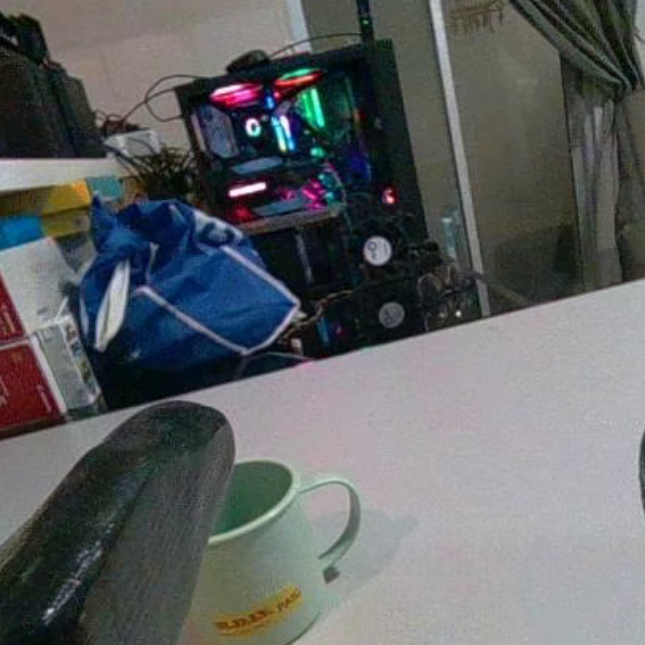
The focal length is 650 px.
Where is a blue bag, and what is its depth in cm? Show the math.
Location: (178, 294)
Endpoints: (82, 283), (288, 291)
Span in the image = √((288 − 82)² + (291 − 283)²) = 206 px
True span ≈ 25.7 cm
Depth = focal length × true span / span in the image = 650 × 25.7 / 206 = 81.1 cm
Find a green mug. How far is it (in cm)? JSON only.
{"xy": [259, 594], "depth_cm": 32.3}
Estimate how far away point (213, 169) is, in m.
1.230
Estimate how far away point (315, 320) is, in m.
0.974
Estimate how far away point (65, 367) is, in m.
0.780
